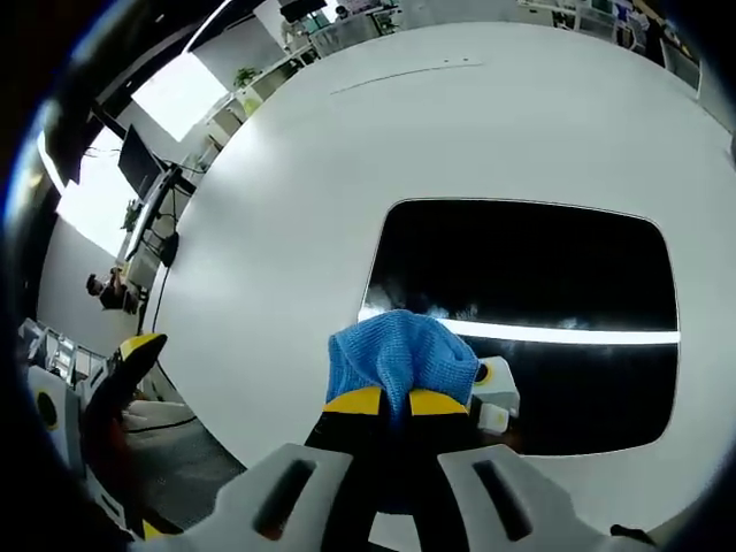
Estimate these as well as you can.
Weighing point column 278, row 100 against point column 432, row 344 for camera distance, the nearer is point column 432, row 344.
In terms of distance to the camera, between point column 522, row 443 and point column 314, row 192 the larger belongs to point column 314, row 192.
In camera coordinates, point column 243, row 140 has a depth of 49 cm.
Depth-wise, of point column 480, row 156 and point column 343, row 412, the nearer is point column 343, row 412.
